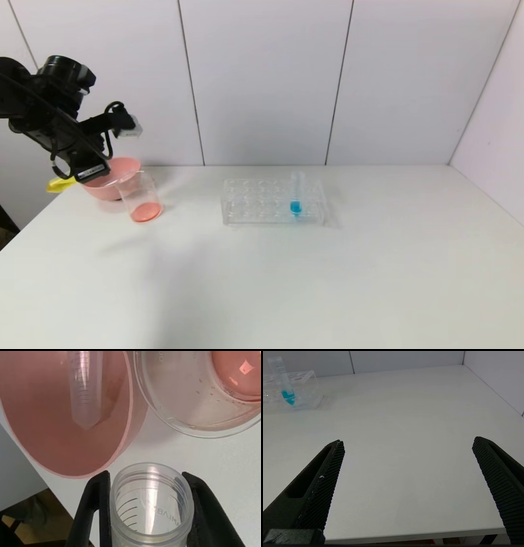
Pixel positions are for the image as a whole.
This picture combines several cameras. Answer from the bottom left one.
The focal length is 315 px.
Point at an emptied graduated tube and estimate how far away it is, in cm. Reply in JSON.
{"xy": [85, 372], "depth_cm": 27.6}
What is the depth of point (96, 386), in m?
0.29
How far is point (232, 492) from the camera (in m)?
0.28
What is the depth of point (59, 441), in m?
0.31
